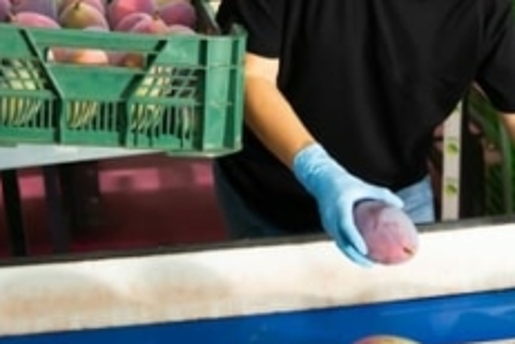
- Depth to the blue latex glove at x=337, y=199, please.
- The camera is 2.10 m from the blue latex glove at x=337, y=199.
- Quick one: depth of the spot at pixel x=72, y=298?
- Close to 2.12 m.
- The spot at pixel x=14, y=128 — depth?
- 1.94 m.
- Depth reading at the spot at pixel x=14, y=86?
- About 1.93 m from the camera.
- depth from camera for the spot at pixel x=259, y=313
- Approximately 2.13 m.
